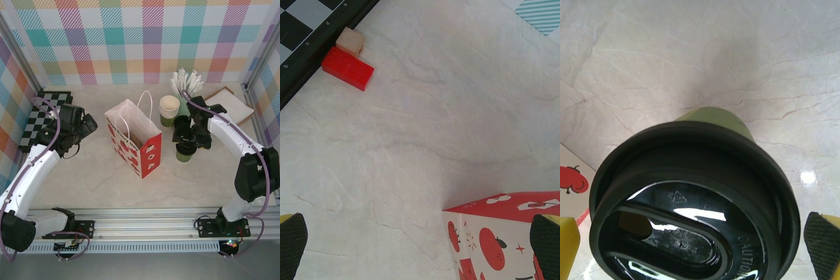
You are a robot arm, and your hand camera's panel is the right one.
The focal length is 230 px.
What's the fingertip-to-target distance if the target is the black lid seen at (692, 205)? No need to be exact. Spell it out. -> nineteen millimetres
